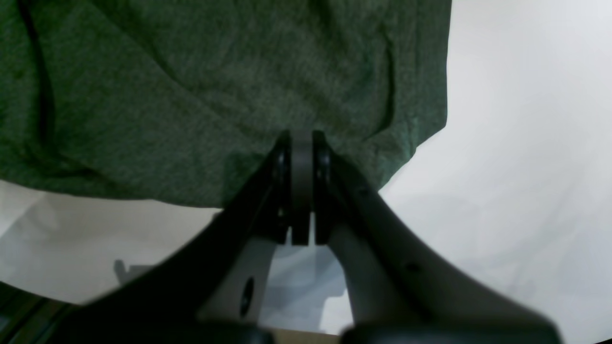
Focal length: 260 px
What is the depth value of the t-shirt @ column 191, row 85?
~0.125 m
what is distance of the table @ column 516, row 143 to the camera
~0.150 m
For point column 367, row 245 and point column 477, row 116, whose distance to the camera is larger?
point column 477, row 116
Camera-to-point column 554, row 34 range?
~0.134 m
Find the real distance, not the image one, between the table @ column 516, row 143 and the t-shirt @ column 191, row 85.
~0.180 m
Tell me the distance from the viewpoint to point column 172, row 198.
~0.137 m
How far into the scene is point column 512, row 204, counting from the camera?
~0.160 m
